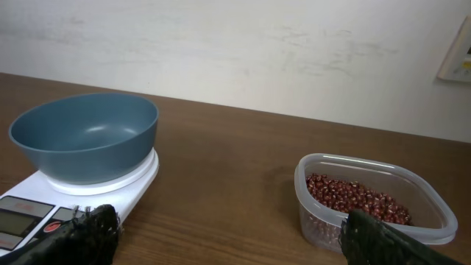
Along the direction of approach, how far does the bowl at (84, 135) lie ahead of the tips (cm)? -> 26.0 cm
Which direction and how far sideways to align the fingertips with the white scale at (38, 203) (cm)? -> left: 23.3 cm
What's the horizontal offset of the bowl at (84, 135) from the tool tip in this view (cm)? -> left: 23.4 cm
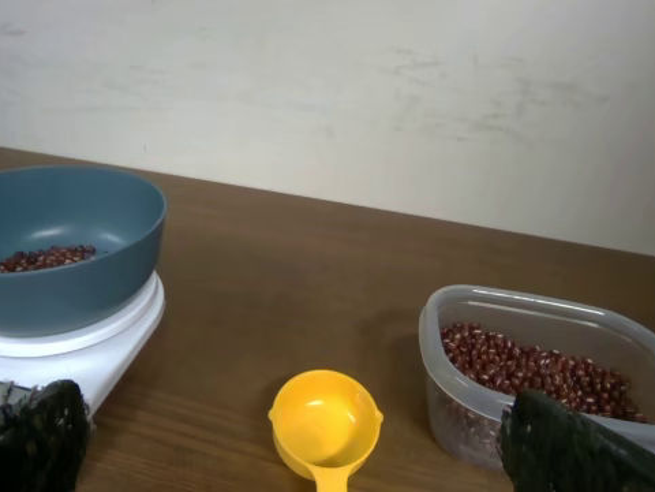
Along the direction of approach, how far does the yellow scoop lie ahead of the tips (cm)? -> 15.2 cm
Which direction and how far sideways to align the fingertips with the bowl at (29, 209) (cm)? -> left: 22.8 cm
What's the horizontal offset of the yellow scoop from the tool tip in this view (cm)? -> right: 1.7 cm
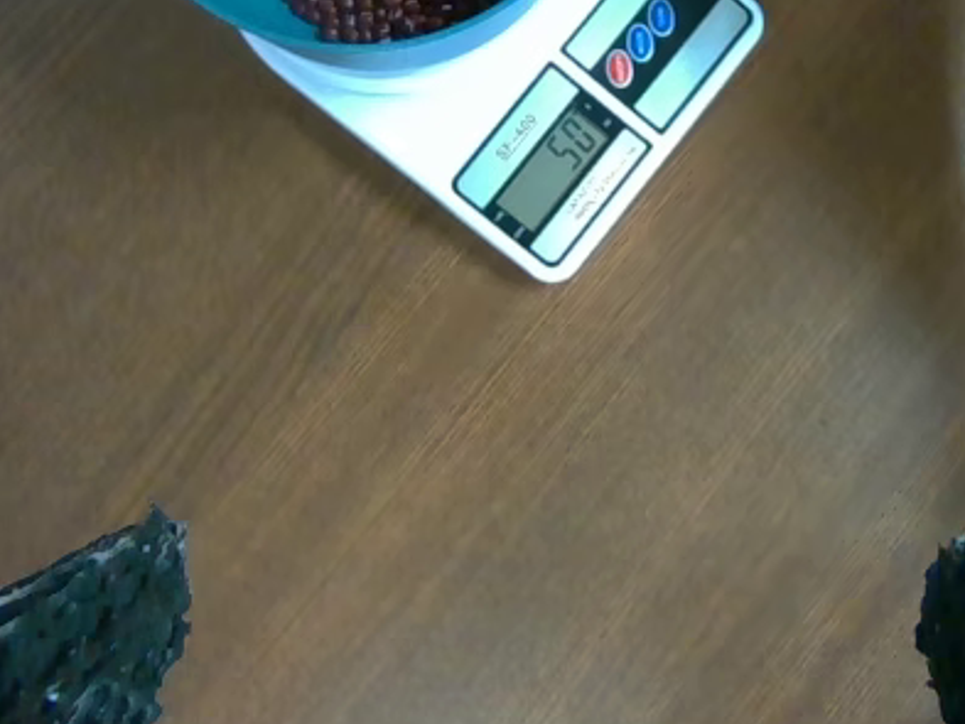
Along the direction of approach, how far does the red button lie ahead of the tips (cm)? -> 27.2 cm
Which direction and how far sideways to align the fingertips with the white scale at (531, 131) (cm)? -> left: 1.5 cm
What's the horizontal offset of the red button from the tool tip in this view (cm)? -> right: 2.2 cm
